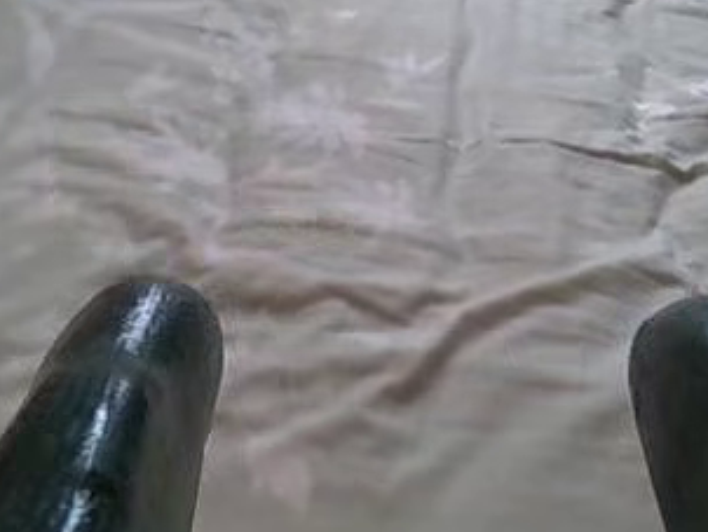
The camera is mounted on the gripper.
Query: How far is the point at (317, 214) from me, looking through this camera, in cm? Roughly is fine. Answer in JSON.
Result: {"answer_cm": 55}
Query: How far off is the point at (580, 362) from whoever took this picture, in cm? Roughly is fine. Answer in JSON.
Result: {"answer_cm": 48}
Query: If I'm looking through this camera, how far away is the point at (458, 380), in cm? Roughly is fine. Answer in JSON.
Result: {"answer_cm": 46}
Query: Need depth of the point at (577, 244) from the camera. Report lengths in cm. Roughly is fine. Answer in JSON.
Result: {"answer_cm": 56}
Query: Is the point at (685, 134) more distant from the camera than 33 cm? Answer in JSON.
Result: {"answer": true}
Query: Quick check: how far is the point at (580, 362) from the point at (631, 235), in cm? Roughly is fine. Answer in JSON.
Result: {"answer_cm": 13}
